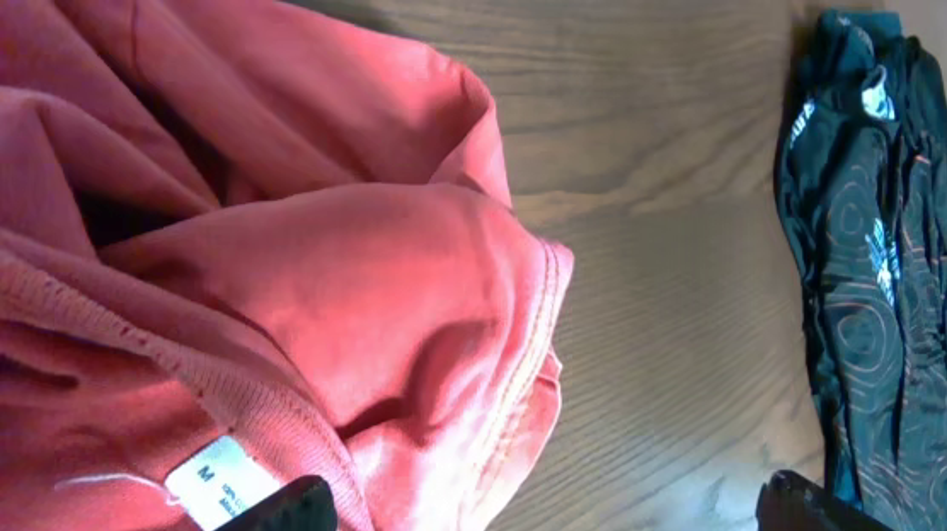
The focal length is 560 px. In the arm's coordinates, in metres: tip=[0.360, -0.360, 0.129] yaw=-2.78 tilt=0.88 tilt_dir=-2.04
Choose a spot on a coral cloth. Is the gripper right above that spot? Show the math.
Coral cloth: pixel (281, 283)
Spot straight below the gripper: (361, 447)
Gap right in the picture ~ -0.025 m
Gap up in the picture ~ 0.042 m
Picture right, in the arm's axes = (cos(yaw), sin(yaw)) = (cos(-2.78), sin(-2.78)) = (-0.935, -0.354)
Picture up, in the arm's axes = (-sin(yaw), cos(yaw)) = (0.354, -0.935)
Move = gap right * picture right + gap up * picture up = -0.025 * (-0.935, -0.354) + 0.042 * (0.354, -0.935) = (0.038, -0.030) m
New position = tip + move = (0.360, -0.360) + (0.038, -0.030) = (0.398, -0.390) m
Distance to move = sqrt(0.038**2 + (-0.030)**2) = 0.048 m
Lined up (within 0.02 m)? 0.048 >= 0.02, so no
